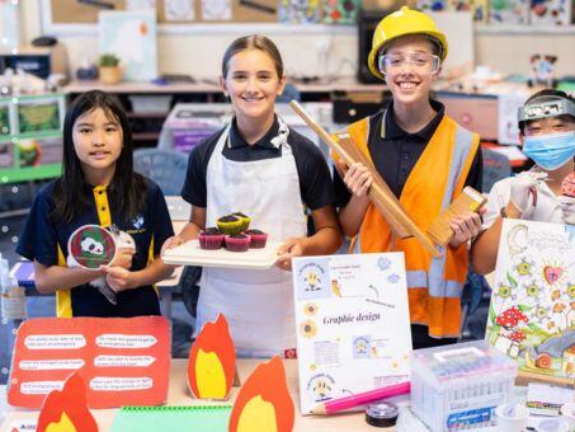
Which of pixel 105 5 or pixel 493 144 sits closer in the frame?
pixel 493 144

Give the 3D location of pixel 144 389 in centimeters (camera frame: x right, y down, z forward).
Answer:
(-32, 39, 188)

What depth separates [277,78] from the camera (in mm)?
1992

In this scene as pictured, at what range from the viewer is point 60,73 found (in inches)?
263

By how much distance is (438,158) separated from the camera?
1.99 metres

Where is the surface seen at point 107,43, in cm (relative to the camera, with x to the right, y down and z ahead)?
(-144, -137, 669)

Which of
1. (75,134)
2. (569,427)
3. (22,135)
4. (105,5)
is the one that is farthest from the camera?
(105,5)

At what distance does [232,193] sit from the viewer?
2039 mm

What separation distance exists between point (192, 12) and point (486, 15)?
7.84 ft

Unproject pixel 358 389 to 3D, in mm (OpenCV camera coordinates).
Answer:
(153, 373, 1827)

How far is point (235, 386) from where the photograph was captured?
1940 millimetres

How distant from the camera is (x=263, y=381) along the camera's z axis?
1673 mm

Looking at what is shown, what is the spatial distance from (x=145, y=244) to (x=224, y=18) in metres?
5.11

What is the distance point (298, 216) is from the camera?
2058mm

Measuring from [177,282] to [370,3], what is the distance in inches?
178

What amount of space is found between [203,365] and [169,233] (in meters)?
0.38

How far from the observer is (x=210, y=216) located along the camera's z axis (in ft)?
6.80

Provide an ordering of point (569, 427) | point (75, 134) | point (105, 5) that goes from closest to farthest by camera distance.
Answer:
point (569, 427), point (75, 134), point (105, 5)

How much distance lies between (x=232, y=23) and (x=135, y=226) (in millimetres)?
5121

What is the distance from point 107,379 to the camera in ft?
6.18

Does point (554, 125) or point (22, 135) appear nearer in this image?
point (554, 125)

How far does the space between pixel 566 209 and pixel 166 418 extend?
37.6 inches

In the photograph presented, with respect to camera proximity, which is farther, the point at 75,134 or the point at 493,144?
the point at 493,144
